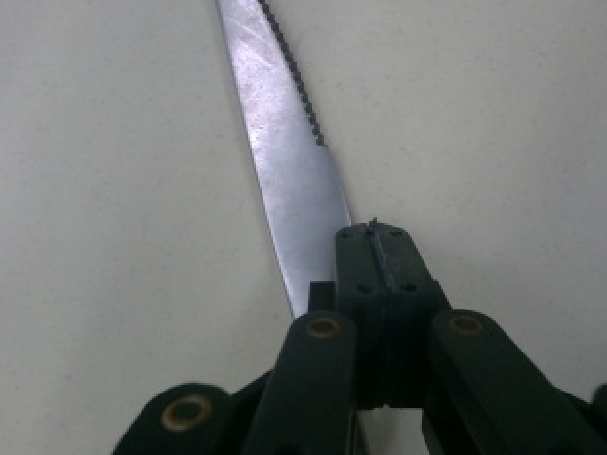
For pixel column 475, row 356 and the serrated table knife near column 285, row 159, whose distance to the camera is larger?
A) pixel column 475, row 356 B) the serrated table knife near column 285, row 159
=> B)
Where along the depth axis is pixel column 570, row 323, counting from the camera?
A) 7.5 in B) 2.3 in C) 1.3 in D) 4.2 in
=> D)
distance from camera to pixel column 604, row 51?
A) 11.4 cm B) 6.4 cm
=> A)
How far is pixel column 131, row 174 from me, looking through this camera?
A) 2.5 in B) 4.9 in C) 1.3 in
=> B)
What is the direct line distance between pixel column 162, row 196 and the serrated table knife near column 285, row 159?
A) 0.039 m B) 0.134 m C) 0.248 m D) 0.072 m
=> A)
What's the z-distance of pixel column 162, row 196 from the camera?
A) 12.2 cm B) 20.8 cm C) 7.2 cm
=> A)
